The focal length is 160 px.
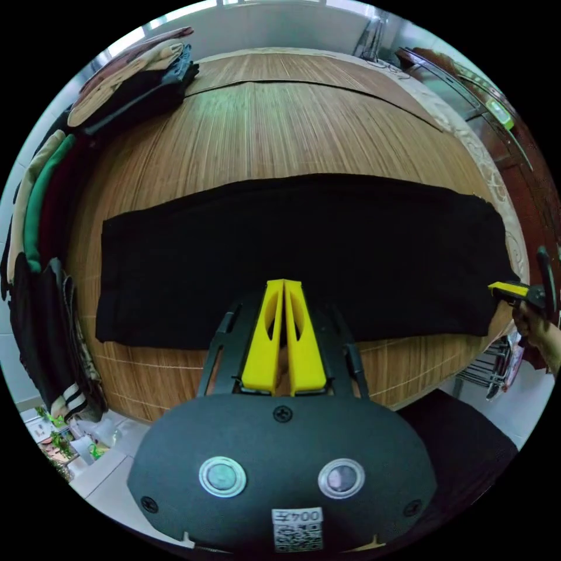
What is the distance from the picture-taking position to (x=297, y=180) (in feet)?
0.45

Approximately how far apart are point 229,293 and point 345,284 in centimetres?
9.8

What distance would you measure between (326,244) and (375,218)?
0.210 feet

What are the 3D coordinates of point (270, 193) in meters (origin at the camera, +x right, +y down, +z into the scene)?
(-0.010, -0.084, 0.136)

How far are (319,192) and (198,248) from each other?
4.89 inches

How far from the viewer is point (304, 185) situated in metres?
0.14

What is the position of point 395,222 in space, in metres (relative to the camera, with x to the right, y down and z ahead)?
(0.119, -0.067, 0.141)

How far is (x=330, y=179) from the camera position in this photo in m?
0.14

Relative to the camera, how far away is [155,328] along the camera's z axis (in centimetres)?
12.5

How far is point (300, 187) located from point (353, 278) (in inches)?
3.79

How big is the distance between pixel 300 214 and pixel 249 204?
0.151 ft

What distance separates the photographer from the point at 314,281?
0.431ft

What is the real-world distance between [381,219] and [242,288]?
0.495 ft

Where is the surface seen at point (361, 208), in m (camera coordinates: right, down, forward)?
(0.077, -0.075, 0.140)

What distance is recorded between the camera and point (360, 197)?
0.14 metres

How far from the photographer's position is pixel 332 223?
136 mm

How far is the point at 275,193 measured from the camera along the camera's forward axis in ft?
0.45

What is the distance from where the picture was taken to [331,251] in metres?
0.13
